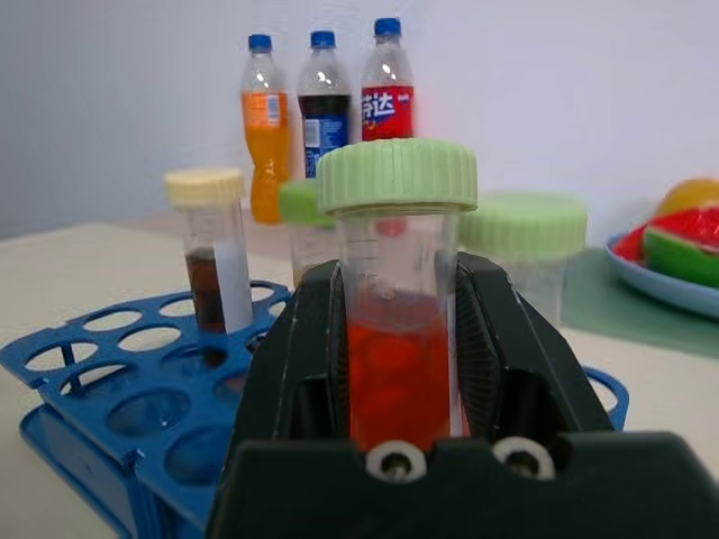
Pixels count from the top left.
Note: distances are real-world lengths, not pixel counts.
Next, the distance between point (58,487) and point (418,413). 17.2 cm
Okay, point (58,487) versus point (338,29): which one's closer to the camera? point (58,487)
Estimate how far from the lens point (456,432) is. 9.3 cm
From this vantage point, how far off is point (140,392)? 16.5 cm
